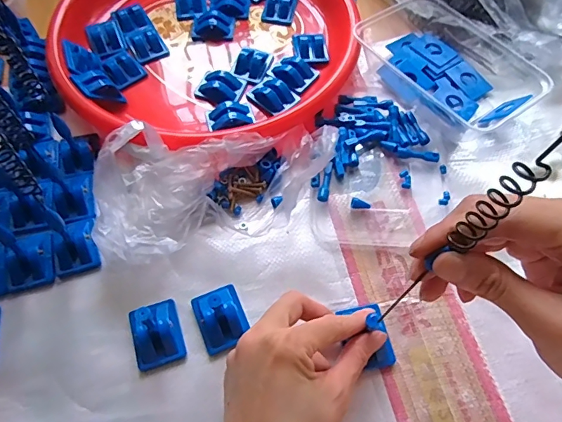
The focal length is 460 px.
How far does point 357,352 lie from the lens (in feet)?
0.974

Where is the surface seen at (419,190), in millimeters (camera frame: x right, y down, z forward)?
(120, -17, 392)

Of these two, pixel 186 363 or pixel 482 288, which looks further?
pixel 186 363

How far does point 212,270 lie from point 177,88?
0.671 feet

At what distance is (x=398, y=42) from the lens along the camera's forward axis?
0.472m

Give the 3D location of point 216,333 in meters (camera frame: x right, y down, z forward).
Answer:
(-0.046, 0.087, 0.324)

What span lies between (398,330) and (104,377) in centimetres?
21.2

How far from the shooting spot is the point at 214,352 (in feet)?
1.070

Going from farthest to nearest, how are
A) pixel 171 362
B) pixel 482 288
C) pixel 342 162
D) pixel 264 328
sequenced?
pixel 342 162, pixel 171 362, pixel 264 328, pixel 482 288

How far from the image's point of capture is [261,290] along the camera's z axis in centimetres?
35.1

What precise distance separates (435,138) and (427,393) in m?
0.220

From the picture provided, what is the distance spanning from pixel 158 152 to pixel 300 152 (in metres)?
0.118

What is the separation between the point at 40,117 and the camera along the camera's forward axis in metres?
0.427

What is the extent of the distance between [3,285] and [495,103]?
0.465 m

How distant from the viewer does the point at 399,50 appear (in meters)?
0.460

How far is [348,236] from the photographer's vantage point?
371mm

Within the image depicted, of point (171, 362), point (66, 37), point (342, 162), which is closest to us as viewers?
point (171, 362)

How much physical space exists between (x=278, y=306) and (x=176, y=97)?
258 millimetres

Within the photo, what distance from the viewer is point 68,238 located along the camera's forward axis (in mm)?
351

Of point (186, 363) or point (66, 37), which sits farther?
point (66, 37)

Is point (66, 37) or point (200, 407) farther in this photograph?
point (66, 37)

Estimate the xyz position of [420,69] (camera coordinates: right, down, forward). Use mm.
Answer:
(136, -138, 444)

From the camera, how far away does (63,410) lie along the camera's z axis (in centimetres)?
30.7
